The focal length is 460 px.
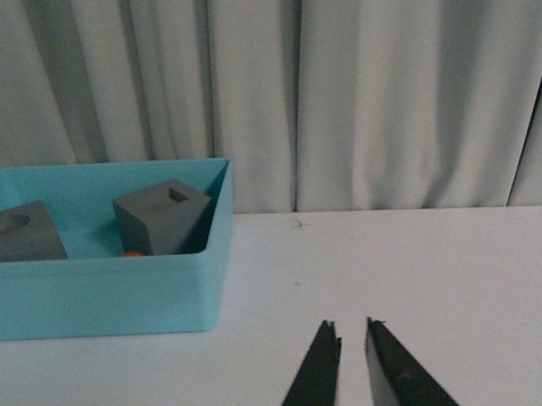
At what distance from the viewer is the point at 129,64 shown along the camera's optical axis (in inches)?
23.93

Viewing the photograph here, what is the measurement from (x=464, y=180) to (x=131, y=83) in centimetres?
50.3

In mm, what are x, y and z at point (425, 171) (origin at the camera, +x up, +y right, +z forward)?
(49, 239, 694)

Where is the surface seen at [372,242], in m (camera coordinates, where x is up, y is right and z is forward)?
(-0.057, 0.146, 0.640)

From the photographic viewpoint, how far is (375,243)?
63.6cm

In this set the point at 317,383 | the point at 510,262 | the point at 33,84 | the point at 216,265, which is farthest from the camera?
the point at 33,84

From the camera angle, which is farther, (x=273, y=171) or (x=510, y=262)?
(x=273, y=171)

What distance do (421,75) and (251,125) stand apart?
241 millimetres

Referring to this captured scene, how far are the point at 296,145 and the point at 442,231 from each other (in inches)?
9.85

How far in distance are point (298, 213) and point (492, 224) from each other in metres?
0.298

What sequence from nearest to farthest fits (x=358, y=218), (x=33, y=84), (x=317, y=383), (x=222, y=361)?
(x=317, y=383), (x=222, y=361), (x=33, y=84), (x=358, y=218)

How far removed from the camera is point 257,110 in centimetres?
63.0

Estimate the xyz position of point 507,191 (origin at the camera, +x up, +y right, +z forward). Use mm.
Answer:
(18, 371, 692)

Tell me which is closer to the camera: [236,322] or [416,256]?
[236,322]

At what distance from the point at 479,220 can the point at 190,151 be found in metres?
0.448

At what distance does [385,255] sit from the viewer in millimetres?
608

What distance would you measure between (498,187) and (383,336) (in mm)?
688

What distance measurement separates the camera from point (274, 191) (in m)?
0.705

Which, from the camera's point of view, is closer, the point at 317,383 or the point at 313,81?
the point at 317,383

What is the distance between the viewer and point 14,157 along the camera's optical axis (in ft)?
2.208

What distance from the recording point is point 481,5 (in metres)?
0.551

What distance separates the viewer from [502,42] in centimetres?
56.7

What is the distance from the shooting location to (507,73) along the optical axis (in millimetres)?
587
